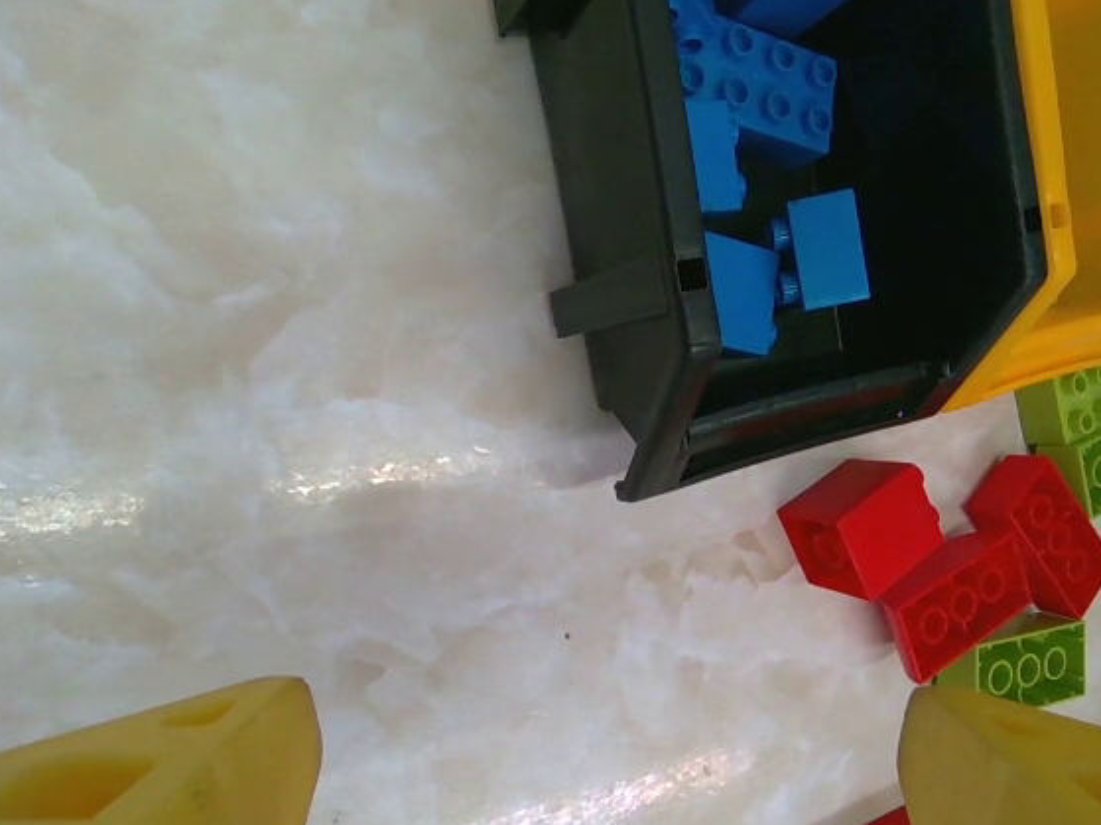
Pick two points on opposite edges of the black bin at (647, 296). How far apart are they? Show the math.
Physical size ≈ 13.1 cm
Opposite edges: (567, 231), (1028, 143)
Size in pixels = sqrt((1028 - 567)^2 + (231 - 143)^2) = 469 px
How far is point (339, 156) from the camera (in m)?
0.213
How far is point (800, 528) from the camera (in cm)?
27.0
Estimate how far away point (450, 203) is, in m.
0.226
